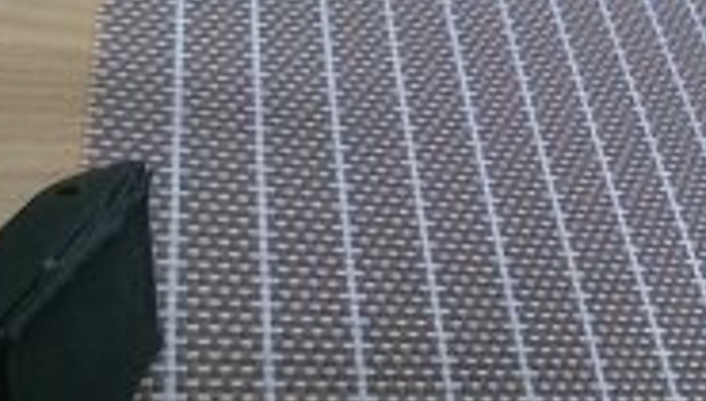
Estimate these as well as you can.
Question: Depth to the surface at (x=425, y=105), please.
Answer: 14.7cm

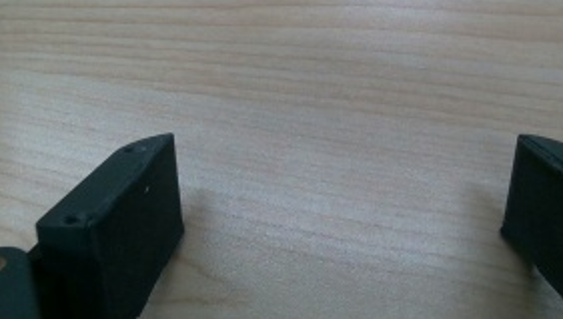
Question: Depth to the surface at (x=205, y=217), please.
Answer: 10.9cm

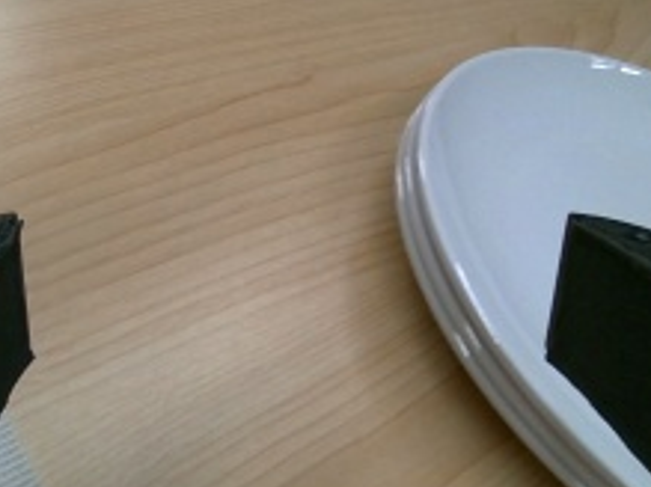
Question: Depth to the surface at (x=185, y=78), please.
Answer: 22.5cm

